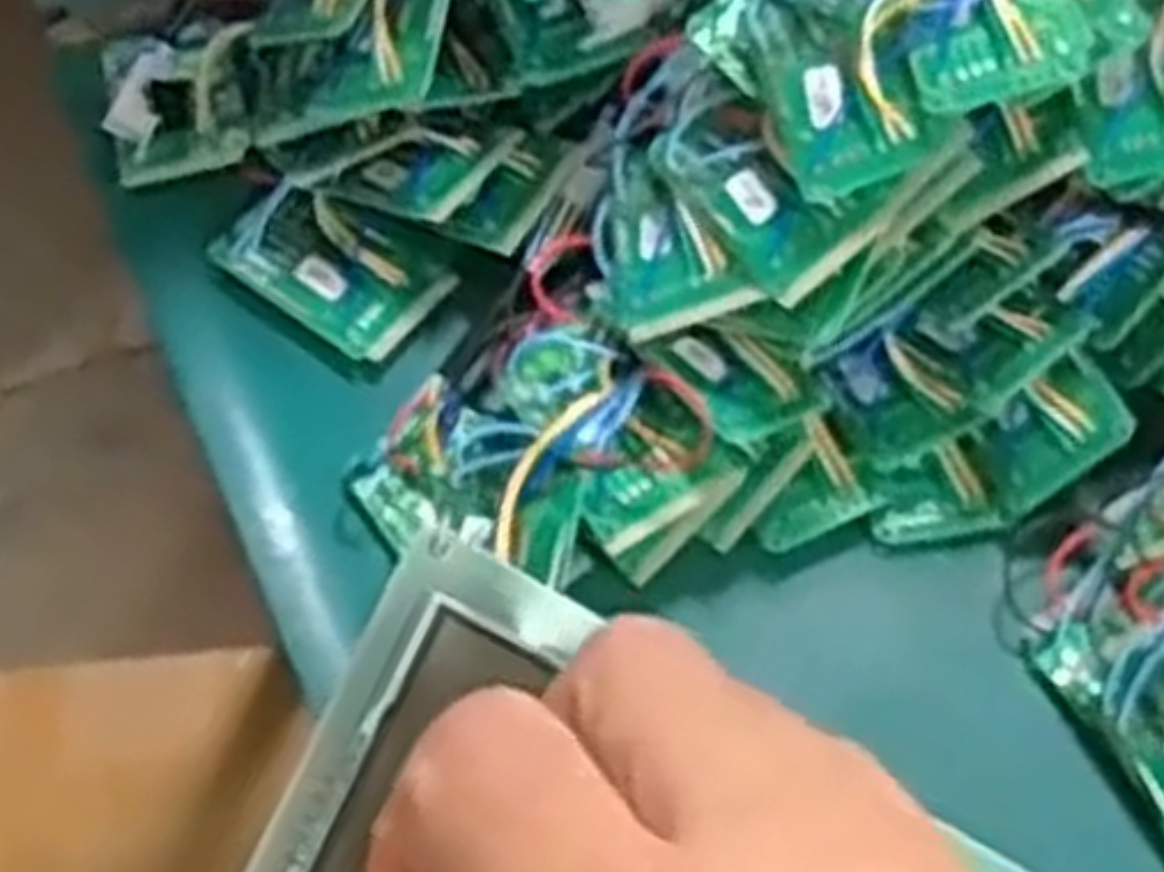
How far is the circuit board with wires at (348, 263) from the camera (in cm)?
65.9
